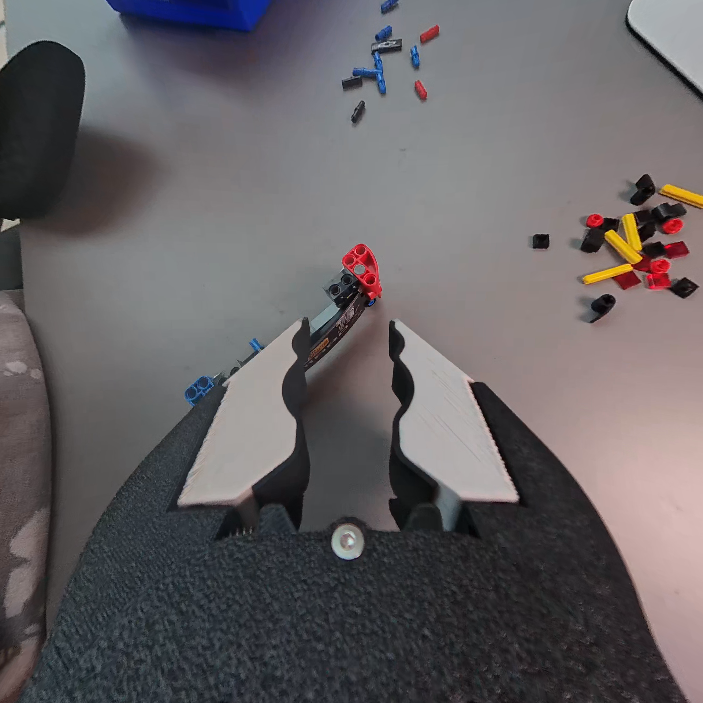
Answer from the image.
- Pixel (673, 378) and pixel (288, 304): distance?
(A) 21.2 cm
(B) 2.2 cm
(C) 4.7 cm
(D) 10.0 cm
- A
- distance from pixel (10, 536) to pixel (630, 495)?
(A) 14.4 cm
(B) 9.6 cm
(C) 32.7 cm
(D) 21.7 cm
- C
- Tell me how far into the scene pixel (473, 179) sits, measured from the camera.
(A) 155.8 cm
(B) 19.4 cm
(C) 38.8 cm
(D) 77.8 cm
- B
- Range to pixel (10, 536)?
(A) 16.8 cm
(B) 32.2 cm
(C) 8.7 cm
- A
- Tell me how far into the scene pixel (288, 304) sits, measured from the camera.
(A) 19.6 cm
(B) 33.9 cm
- A
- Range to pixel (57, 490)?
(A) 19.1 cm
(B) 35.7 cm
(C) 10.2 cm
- A
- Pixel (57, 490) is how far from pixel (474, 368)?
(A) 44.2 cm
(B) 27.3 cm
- B
